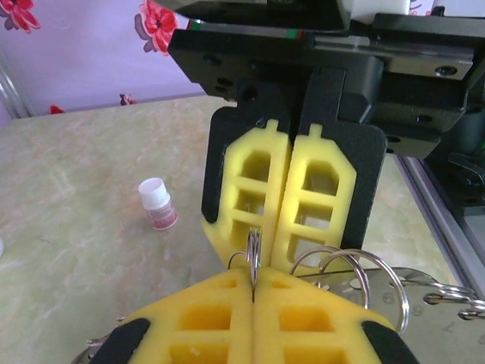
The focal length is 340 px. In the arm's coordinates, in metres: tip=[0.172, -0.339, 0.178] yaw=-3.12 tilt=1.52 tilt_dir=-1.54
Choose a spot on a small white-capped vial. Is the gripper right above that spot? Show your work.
Small white-capped vial: pixel (157, 203)
Going straight down, the gripper lands: below the picture
Error right in the picture ≈ -0.121 m
Error up in the picture ≈ 0.196 m
Picture right, in the arm's axes = (cos(yaw), sin(yaw)) = (cos(-3.12), sin(-3.12)) = (-1.000, -0.022)
Picture up, in the arm's axes = (-sin(yaw), cos(yaw)) = (0.022, -1.000)
Move = error right * picture right + error up * picture up = -0.121 * (-1.000, -0.022) + 0.196 * (0.022, -1.000) = (0.125, -0.193) m
Goal = tip + move = (0.172, -0.339) + (0.125, -0.193) = (0.297, -0.532) m
Length of the move = sqrt(0.125^2 + (-0.193)^2) = 0.230 m
Lined up (within 0.02 m)? 0.230 >= 0.02, so no
